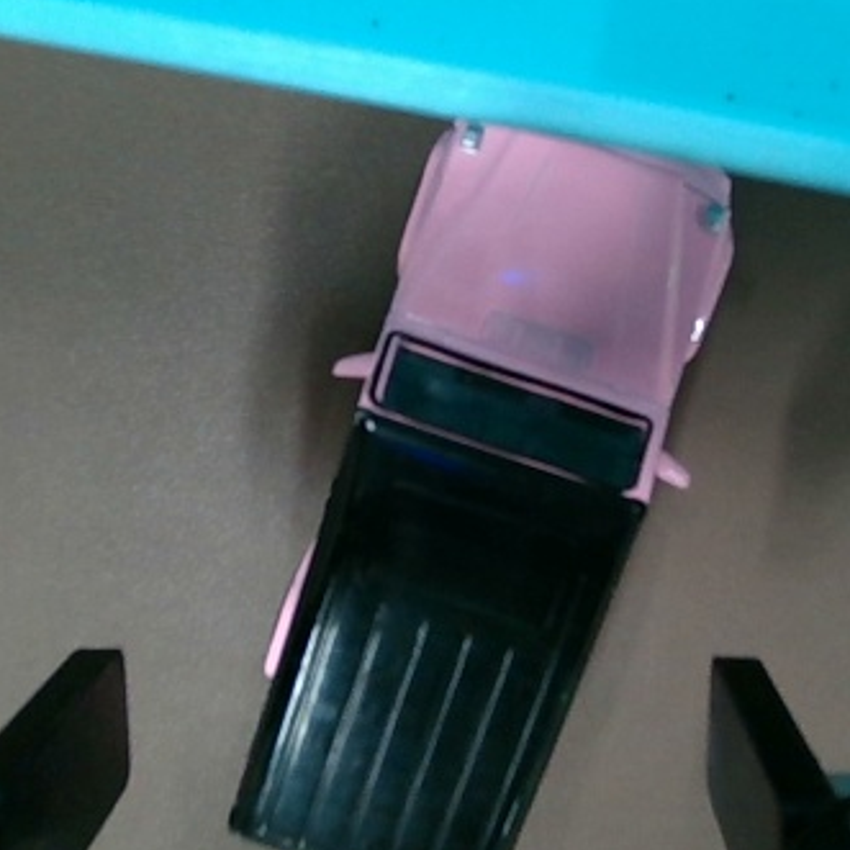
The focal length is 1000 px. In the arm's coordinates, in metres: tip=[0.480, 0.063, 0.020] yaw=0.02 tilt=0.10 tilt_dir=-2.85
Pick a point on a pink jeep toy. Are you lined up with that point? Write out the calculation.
Pink jeep toy: pixel (489, 530)
Where the gripper would land: (426, 676)
Offset right in the picture ≈ 0.012 m
Offset up in the picture ≈ 0.027 m
Picture right, in the arm's axes = (cos(yaw), sin(yaw)) = (cos(0.02), sin(0.02)) = (1.000, 0.020)
Picture up, in the arm's axes = (-sin(yaw), cos(yaw)) = (-0.020, 1.000)
Move = offset right × picture right + offset up × picture up = 0.012 × (1.000, 0.020) + 0.027 × (-0.020, 1.000) = (0.011, 0.027) m
New position = tip + move = (0.480, 0.063) + (0.011, 0.027) = (0.491, 0.090) m
Length of the move = √(0.011² + 0.027²) = 0.029 m
Lined up (within 0.02 m)? 0.029 ≥ 0.02, so no
